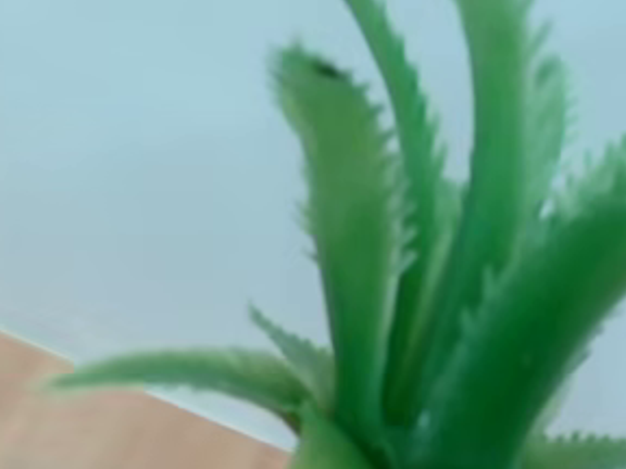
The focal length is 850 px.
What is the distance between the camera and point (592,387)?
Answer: 0.304m.
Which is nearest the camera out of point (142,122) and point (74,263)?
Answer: Point (142,122).
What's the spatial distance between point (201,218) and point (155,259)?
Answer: 0.048m.
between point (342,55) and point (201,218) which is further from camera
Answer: Point (201,218).
